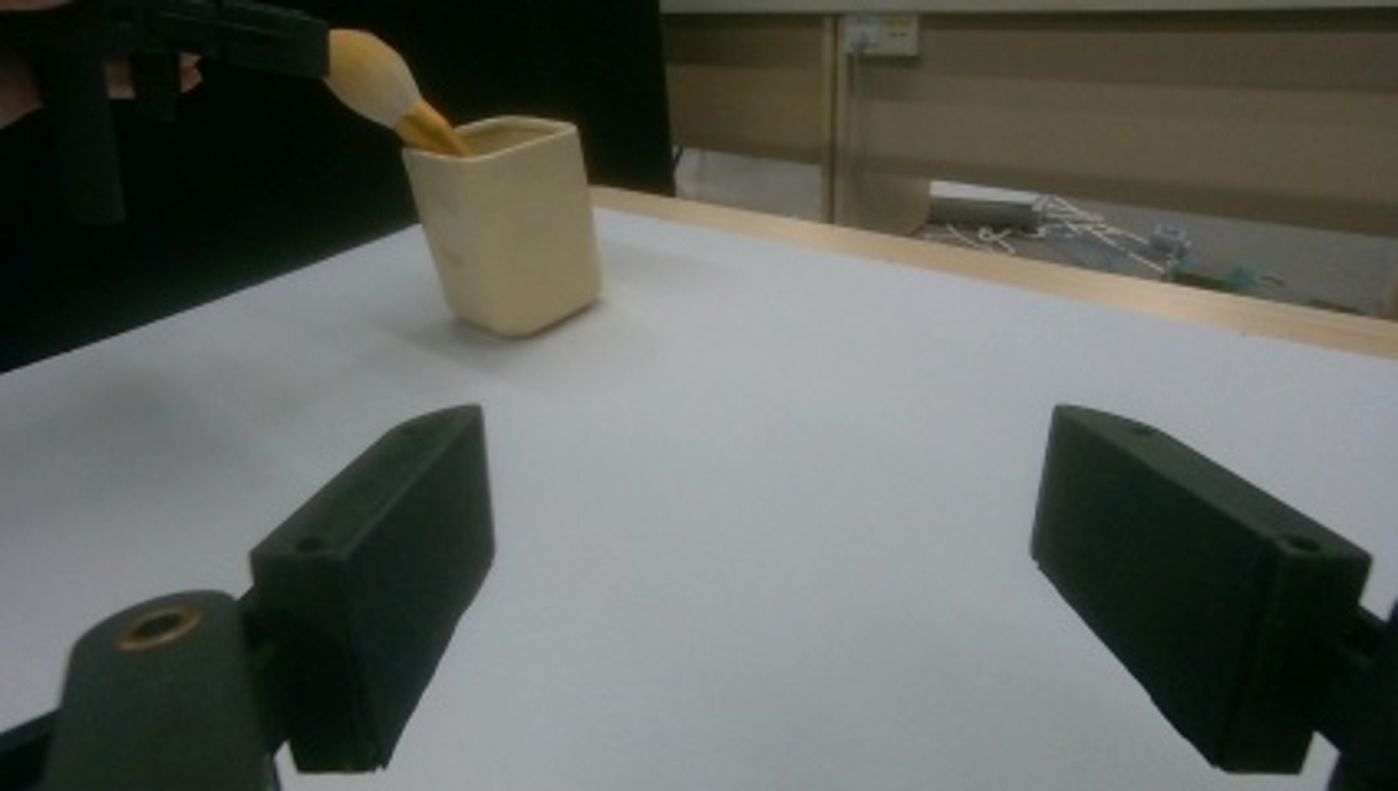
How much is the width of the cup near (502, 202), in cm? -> 9.3 cm
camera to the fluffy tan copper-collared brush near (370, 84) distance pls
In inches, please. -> 13.7 in
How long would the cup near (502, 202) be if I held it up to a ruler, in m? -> 0.134 m
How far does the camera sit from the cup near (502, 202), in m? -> 0.376 m
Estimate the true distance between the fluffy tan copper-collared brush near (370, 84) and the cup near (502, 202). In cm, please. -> 8.2 cm
